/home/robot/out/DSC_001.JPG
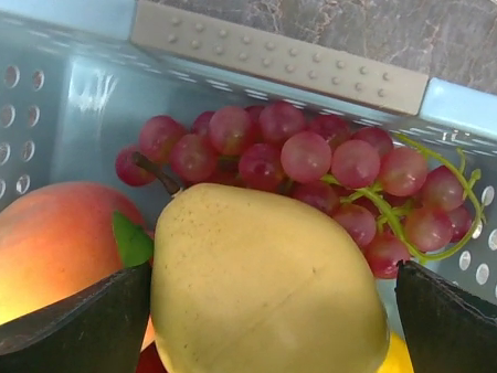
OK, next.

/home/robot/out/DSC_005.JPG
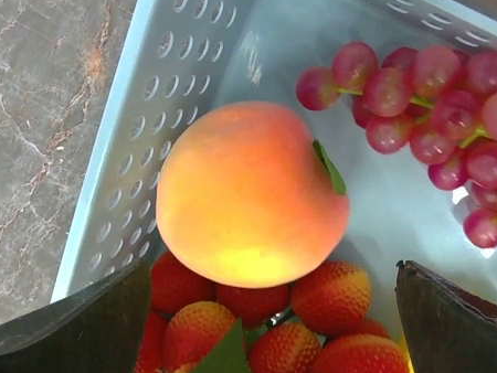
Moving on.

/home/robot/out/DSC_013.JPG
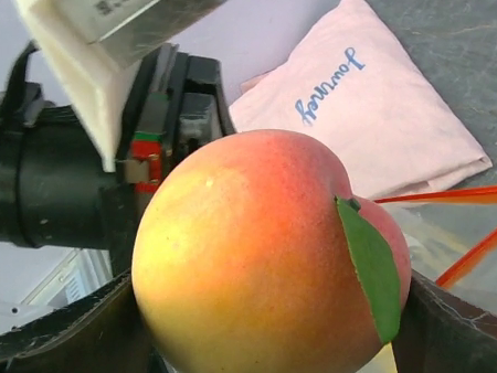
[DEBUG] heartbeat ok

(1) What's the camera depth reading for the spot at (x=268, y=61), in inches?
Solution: 30.1
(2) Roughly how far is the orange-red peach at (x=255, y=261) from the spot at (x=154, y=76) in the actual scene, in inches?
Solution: 3.8
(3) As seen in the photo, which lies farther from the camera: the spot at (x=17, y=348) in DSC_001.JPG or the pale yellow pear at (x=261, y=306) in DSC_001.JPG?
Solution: pale yellow pear at (x=261, y=306) in DSC_001.JPG
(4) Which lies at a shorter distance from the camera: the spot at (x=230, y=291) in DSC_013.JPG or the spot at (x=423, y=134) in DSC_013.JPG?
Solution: spot at (x=230, y=291) in DSC_013.JPG
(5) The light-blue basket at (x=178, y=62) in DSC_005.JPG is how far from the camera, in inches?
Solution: 6.2
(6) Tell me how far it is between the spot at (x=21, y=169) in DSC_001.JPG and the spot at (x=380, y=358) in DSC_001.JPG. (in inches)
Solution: 6.0
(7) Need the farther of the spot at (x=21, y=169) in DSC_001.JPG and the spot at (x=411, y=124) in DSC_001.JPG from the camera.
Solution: spot at (x=21, y=169) in DSC_001.JPG
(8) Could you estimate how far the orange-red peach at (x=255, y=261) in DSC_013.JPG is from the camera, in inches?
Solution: 3.6
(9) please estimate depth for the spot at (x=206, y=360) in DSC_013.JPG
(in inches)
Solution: 3.8
